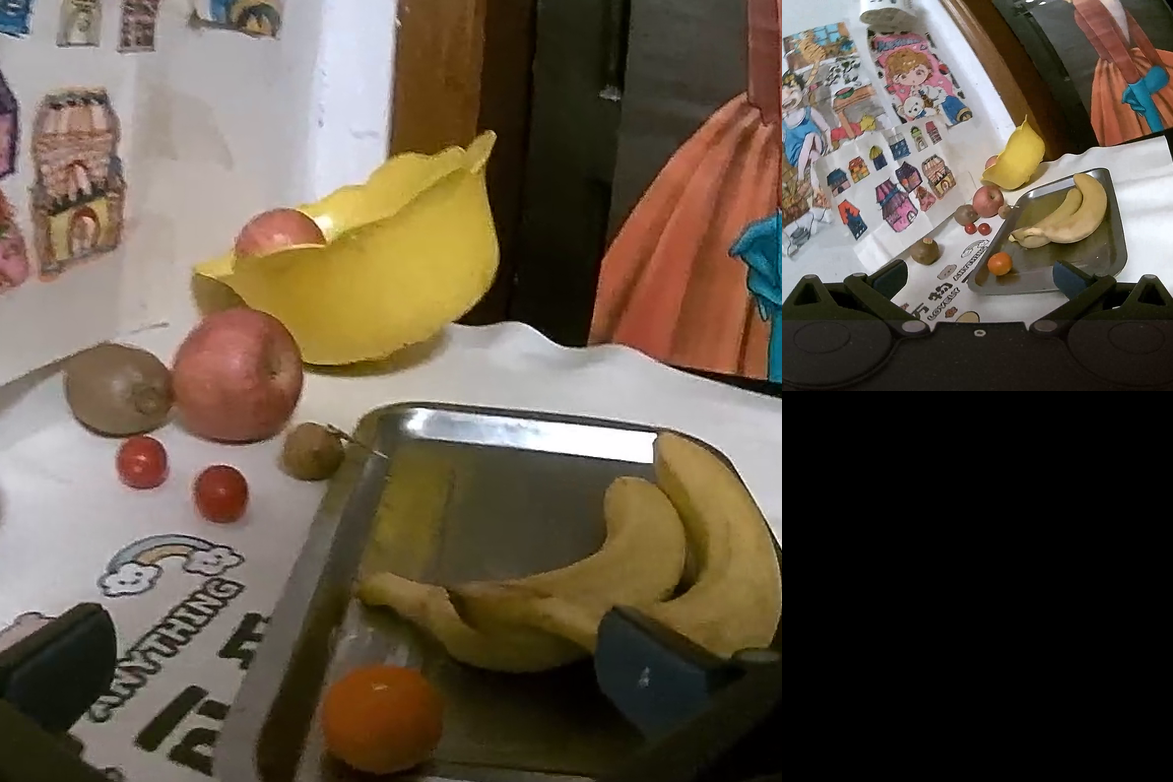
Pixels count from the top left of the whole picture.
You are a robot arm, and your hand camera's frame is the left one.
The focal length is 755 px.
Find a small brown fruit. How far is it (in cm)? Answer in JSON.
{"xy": [311, 451], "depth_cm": 36.2}
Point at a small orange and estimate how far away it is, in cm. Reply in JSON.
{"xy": [382, 716], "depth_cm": 19.4}
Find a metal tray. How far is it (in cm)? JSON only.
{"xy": [512, 436], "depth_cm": 41.9}
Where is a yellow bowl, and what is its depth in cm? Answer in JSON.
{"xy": [380, 279], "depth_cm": 44.3}
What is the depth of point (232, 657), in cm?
24.5
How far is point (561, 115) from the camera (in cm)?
78.1
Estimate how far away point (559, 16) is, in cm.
73.5
